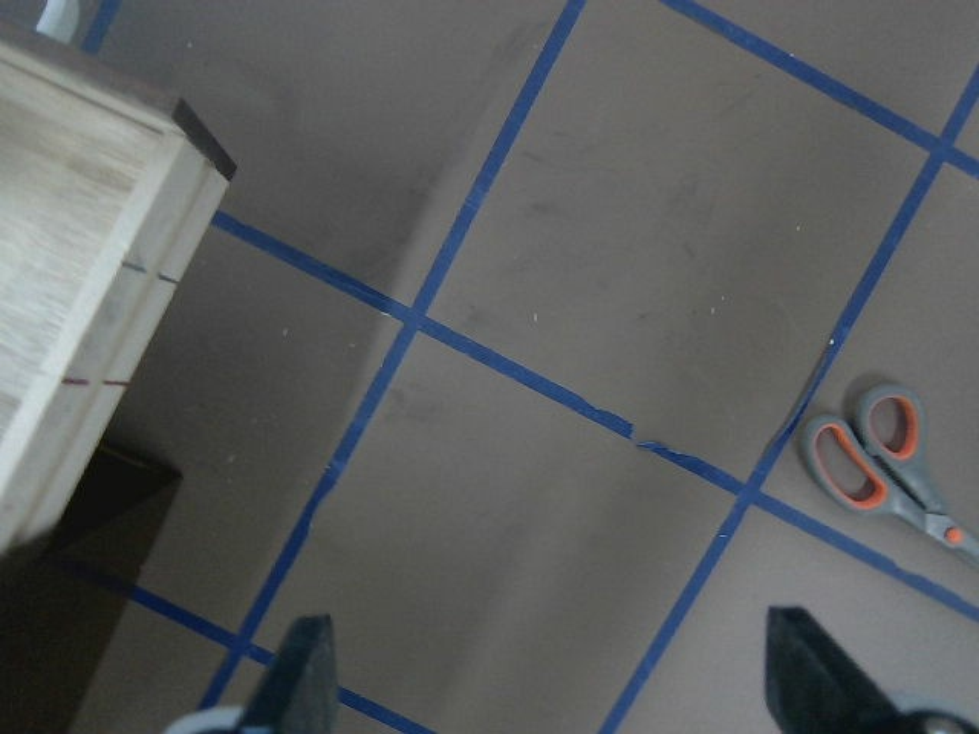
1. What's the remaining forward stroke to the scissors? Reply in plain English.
Moving straight along its axis, the tool tip reaches the level of the scissors after 27.6 centimeters.
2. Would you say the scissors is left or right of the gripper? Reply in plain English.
The lateral correction needed for the scissors is to the right.
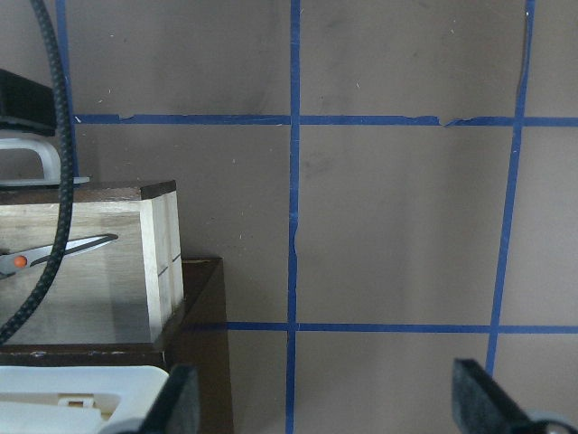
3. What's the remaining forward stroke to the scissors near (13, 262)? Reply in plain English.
Moving straight along its axis, the tool tip reaches the level of the scissors near (13, 262) after 19.4 centimeters.
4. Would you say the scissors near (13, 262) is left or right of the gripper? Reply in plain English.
The lateral correction needed for the scissors near (13, 262) is to the left.
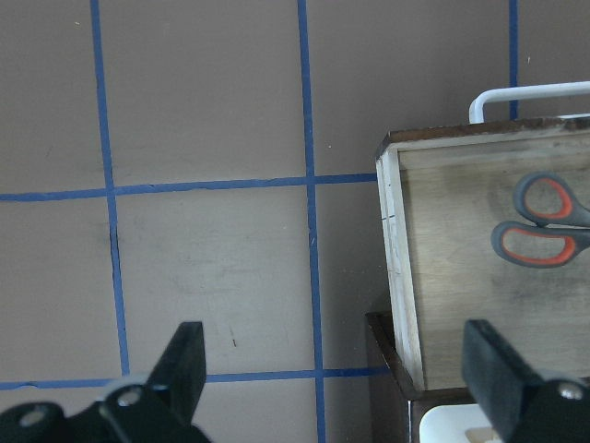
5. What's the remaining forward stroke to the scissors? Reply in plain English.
Moving straight along its axis, the tool tip reaches the level of the scissors after 25.0 centimeters.
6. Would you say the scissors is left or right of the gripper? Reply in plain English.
The lateral correction needed for the scissors is to the right.
